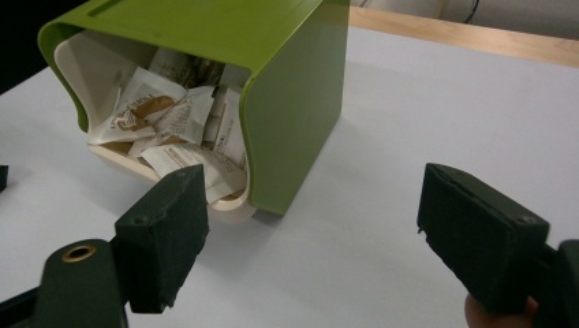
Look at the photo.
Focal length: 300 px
The estimated depth of pixel (549, 22) from the camera is 150.2 centimeters.
Comparing pixel (553, 18) and the box at (273, 103), the more distant object is pixel (553, 18).
The estimated depth of pixel (414, 43) from the camera is 34.7 centimeters.
From the camera's viewpoint, the farther of pixel (73, 253) and pixel (268, 275) is pixel (268, 275).
Measured from the camera, pixel (17, 170) is 27.6 centimeters away.
As the crow flies, the box at (273, 103) to pixel (17, 170) is 28.2 centimeters.
